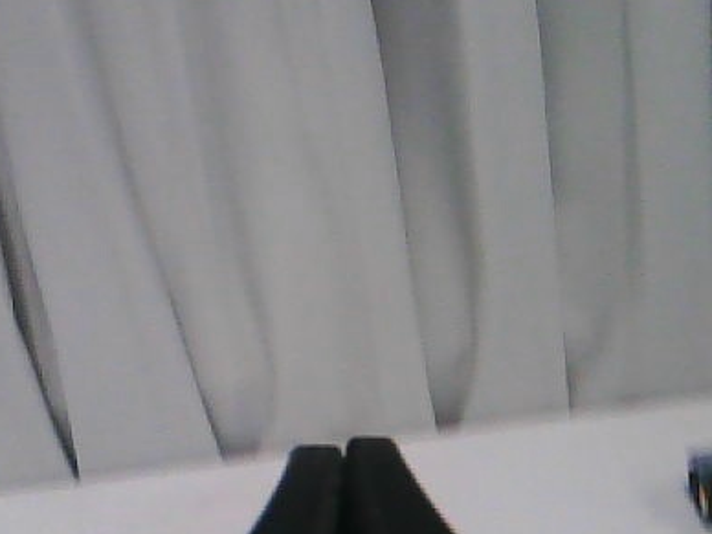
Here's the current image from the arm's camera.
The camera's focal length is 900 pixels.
(1) Camera-to-pixel (494, 415) range, in mm?
Solution: 677
(2) How far is pixel (228, 408) located from pixel (303, 439), in mm?
Solution: 62
(3) Would you say pixel (698, 400) or pixel (270, 37) is farther from the camera?
Solution: pixel (698, 400)
